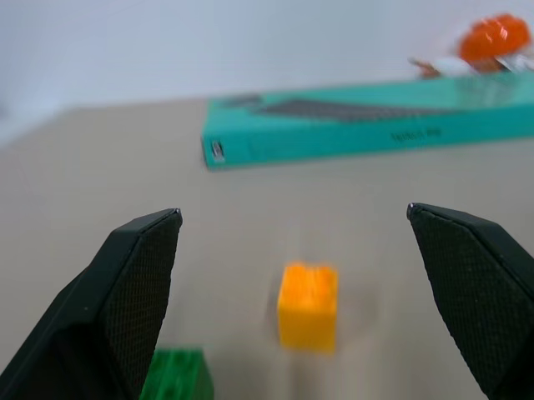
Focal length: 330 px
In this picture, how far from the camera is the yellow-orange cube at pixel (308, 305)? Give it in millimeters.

It's about 169 mm away.

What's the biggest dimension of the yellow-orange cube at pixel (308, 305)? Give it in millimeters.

That's around 48 mm.

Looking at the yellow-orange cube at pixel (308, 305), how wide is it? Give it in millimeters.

Around 31 mm, I'd say.

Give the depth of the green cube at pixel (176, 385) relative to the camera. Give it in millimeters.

Somewhere near 135 mm.

